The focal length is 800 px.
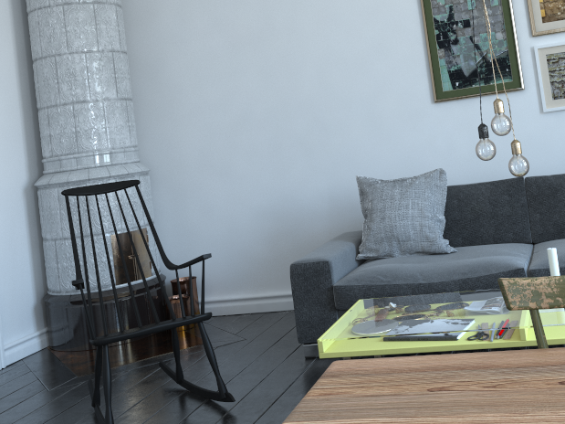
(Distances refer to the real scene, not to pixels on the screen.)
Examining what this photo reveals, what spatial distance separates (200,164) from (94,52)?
3.38 ft

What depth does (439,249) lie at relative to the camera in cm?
434

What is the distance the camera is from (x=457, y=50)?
4872 millimetres

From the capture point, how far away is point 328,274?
4.11m

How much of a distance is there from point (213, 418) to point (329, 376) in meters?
2.32

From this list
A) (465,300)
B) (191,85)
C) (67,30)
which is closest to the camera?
(67,30)

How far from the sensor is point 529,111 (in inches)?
188

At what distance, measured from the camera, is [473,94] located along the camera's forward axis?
4856mm

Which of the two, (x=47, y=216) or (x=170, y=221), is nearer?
(x=47, y=216)

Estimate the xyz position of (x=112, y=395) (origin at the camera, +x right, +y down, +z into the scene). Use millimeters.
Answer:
(-805, 858, 4120)

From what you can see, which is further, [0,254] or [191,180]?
[191,180]

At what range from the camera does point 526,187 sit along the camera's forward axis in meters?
4.50

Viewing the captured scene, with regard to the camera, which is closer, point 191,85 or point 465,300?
point 191,85

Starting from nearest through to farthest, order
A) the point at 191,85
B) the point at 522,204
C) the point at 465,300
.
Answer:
1. the point at 522,204
2. the point at 191,85
3. the point at 465,300

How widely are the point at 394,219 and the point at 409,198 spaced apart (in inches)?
5.8

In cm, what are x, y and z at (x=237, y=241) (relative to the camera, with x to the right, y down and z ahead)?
(-30, 19, 552)

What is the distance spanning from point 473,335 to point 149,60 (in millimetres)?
3528

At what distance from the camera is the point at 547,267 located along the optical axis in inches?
147

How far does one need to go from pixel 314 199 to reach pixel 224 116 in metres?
0.83

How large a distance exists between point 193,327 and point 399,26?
91.3 inches

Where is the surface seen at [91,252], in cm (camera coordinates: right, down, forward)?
(-116, 23, 513)

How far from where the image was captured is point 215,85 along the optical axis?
544cm

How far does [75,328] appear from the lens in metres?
5.17
